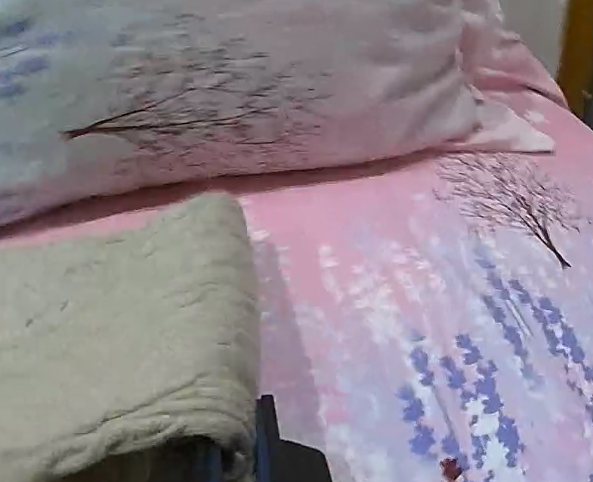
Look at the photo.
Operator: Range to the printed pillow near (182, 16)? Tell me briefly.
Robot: About 20.4 cm.
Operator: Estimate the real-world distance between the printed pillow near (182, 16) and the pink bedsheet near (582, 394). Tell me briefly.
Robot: Best guess: 25.1 cm.
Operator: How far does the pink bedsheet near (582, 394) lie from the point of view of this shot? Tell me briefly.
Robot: Close to 16.5 cm.
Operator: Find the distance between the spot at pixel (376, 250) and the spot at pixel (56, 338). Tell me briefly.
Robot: Close to 15.7 cm.
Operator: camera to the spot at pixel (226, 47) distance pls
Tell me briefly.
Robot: It's 21.6 cm away.
